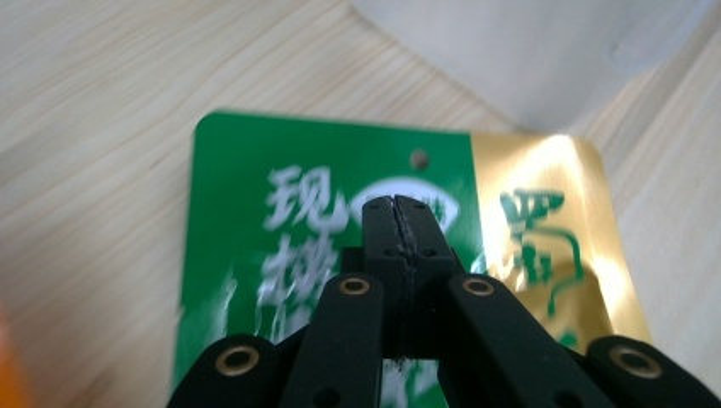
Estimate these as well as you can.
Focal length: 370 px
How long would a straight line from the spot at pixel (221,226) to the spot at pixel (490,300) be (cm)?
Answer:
approx. 9.5 cm
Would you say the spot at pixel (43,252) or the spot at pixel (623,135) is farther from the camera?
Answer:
the spot at pixel (623,135)
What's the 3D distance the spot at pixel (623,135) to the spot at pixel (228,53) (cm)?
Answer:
approx. 18.9 cm
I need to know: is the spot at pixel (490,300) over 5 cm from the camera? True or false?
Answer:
true
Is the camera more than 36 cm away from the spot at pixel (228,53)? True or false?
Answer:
false
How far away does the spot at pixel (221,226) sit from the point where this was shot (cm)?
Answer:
approx. 12.8 cm
